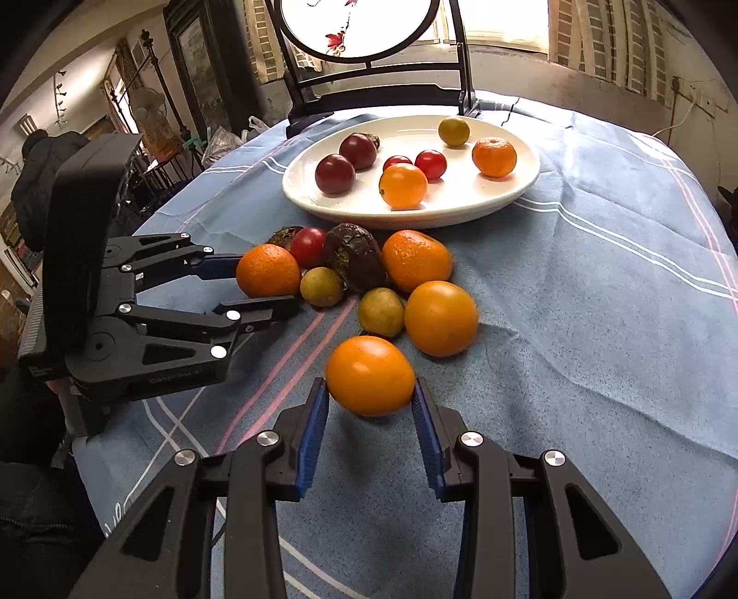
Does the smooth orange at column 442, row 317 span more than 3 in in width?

No.

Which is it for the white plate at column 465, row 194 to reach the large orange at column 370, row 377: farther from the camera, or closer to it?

closer

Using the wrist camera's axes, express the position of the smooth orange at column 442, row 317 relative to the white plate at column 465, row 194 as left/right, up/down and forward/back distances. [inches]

left: 1.9, then down: 4.2, then back: 3.7

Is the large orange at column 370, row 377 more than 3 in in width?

No.

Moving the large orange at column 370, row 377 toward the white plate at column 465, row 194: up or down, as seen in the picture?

up

